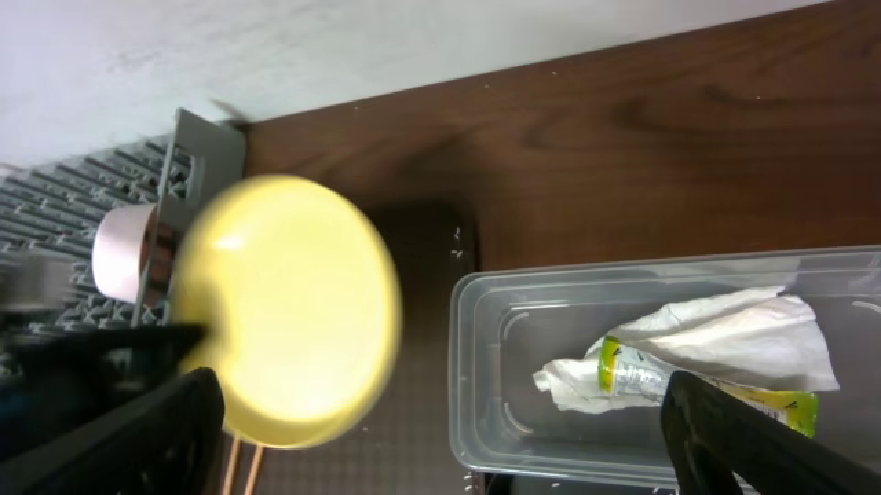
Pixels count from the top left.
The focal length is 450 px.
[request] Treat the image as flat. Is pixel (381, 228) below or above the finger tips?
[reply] Above
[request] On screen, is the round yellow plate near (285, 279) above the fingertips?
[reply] Yes
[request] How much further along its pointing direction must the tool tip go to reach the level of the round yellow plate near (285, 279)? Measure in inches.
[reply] 7.9 inches
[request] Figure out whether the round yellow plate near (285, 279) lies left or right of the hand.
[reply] Left
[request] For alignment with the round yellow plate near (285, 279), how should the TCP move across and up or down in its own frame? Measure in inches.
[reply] Left by 4.2 inches, then down by 3.1 inches
